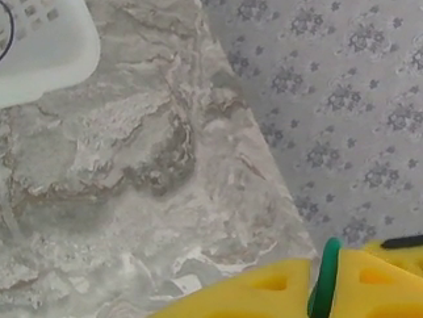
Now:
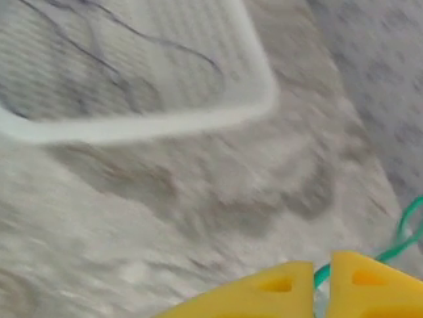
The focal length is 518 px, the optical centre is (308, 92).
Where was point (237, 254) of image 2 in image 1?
[55, 261]
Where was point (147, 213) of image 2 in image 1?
out of view
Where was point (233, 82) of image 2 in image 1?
[34, 31]
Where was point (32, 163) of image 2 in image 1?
out of view
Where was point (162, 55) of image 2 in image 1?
out of view
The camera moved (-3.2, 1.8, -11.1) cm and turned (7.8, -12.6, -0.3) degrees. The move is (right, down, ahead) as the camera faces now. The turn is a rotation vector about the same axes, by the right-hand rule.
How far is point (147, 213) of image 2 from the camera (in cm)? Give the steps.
Same point in image 1: out of view, so can't triangulate
Estimated depth ≈ 43.4 cm
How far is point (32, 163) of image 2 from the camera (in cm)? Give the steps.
Same point in image 1: out of view, so can't triangulate
Estimated depth ≈ 38.1 cm
